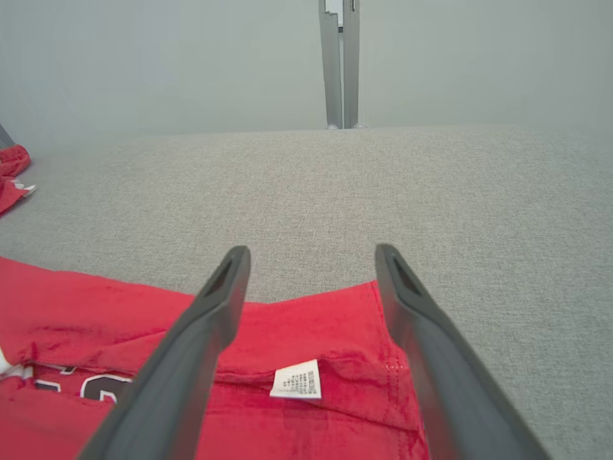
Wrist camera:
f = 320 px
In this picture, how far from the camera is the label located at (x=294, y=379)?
Its depth is about 17.5 centimeters.
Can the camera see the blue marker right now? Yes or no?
No
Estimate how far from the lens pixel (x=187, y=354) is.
Estimated at 6.8 centimeters.
